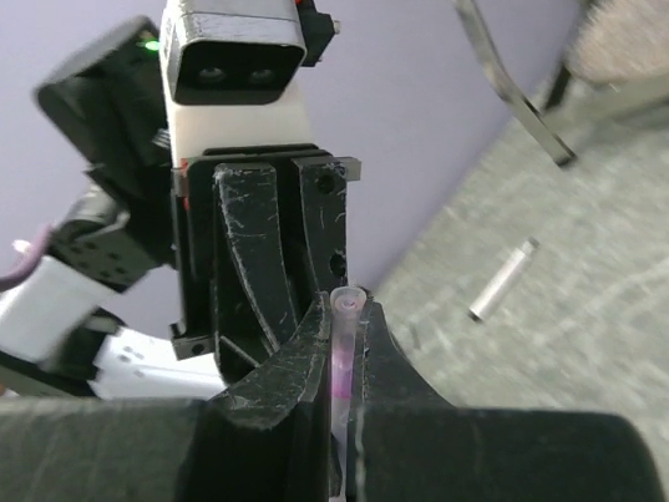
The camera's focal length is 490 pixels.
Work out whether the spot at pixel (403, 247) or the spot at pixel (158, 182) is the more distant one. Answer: The spot at pixel (403, 247) sits farther back.
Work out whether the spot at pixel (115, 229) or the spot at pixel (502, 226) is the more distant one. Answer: The spot at pixel (502, 226) sits farther back.
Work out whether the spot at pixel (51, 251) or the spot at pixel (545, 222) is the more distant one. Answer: The spot at pixel (545, 222) sits farther back.
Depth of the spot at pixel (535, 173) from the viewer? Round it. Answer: Close to 0.60 meters.
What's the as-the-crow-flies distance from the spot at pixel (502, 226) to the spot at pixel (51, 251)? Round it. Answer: Approximately 0.47 meters.
